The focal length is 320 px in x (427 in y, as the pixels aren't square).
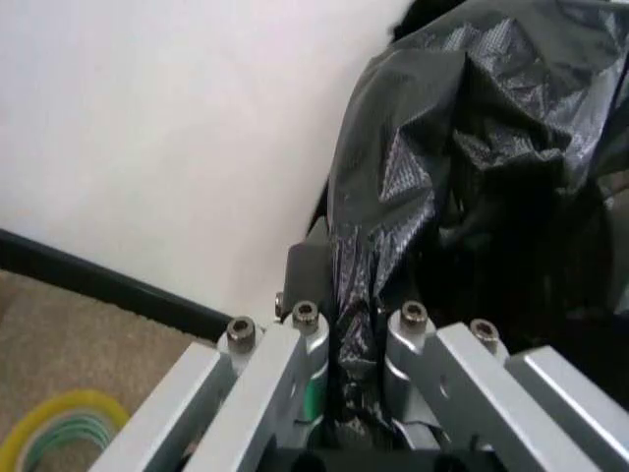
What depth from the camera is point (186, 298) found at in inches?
19.98

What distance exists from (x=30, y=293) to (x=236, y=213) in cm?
30.0

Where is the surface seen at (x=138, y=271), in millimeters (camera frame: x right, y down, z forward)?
(-264, 37, 478)

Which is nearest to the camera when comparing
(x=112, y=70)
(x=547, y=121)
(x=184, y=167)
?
(x=547, y=121)

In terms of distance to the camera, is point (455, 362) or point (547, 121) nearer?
point (455, 362)

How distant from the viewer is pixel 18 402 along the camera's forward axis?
1.198 feet

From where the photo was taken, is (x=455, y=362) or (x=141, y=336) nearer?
(x=455, y=362)

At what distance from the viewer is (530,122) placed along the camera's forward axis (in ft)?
0.375

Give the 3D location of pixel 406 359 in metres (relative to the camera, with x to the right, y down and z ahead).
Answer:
(0.025, 0.024, 0.085)

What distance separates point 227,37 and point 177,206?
0.598 ft

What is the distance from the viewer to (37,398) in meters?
0.375

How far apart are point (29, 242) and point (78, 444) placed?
22.7cm

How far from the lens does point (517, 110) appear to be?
4.52 inches

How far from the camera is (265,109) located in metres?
0.383

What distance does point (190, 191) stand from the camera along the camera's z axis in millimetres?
424

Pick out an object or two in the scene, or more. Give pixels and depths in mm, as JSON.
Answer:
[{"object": "tape roll", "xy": [49, 433], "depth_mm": 342}]

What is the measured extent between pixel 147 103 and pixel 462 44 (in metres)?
0.357

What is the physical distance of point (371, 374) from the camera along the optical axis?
3.79 inches
